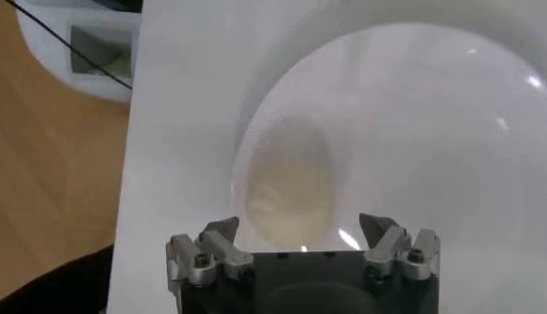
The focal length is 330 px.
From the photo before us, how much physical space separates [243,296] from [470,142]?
0.265 metres

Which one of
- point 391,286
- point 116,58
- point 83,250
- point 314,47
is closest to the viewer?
point 391,286

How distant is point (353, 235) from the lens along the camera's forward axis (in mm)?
311

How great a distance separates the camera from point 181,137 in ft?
1.087

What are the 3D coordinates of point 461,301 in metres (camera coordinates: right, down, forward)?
(0.178, 0.137, 0.299)

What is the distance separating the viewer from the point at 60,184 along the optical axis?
1203 mm

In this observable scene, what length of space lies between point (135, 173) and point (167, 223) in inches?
2.33

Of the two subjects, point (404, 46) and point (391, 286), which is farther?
point (404, 46)

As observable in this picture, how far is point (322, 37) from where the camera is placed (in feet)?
1.038

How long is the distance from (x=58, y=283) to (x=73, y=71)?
21.89 inches

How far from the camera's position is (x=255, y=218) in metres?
0.306

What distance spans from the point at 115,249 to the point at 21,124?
3.820ft

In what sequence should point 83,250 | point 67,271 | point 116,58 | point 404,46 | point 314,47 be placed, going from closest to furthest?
point 404,46
point 314,47
point 67,271
point 116,58
point 83,250

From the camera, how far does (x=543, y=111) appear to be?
0.278 m

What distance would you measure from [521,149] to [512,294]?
0.135 m

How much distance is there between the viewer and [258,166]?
11.91 inches

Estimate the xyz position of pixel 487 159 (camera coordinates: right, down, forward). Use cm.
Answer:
(20.2, 0.2, 29.6)

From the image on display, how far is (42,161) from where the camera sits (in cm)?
120.7

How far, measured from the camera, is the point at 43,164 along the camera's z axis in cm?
120.8

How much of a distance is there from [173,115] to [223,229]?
0.171 meters

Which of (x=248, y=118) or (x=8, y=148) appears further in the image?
(x=8, y=148)

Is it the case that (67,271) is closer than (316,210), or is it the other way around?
(316,210)

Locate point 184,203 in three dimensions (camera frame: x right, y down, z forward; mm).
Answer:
(-88, 46, 332)
